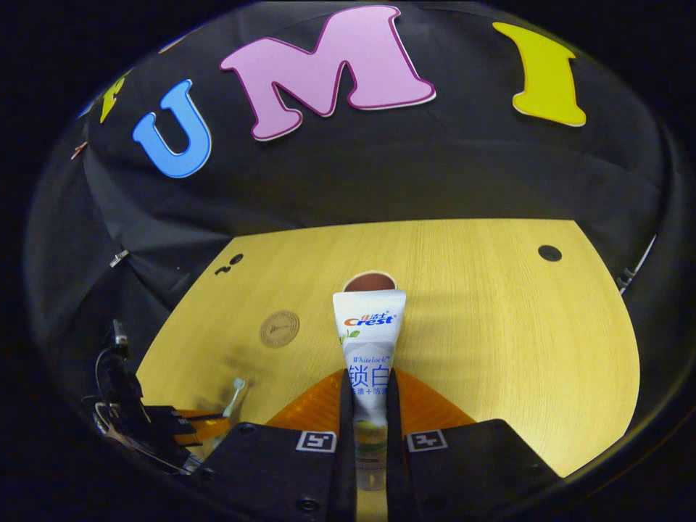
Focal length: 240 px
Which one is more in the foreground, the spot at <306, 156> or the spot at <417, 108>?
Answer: spot at <417, 108>
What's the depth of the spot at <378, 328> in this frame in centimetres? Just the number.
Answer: 13.6
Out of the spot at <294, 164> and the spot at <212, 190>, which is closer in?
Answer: spot at <294, 164>
